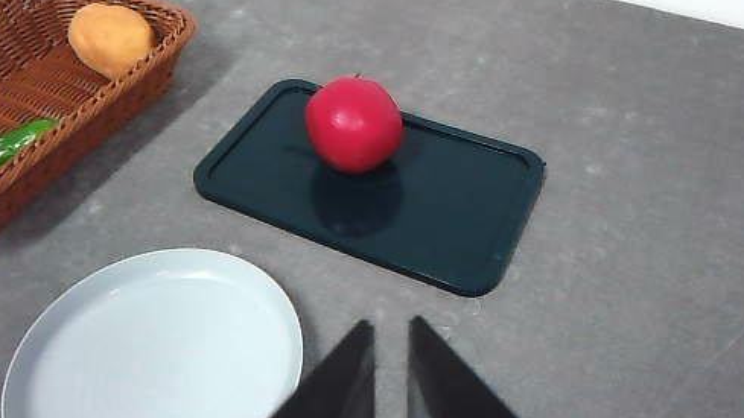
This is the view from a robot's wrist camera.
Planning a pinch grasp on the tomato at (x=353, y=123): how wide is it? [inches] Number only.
2.9

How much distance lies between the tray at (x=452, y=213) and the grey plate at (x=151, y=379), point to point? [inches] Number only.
9.8

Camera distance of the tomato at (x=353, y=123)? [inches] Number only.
20.8

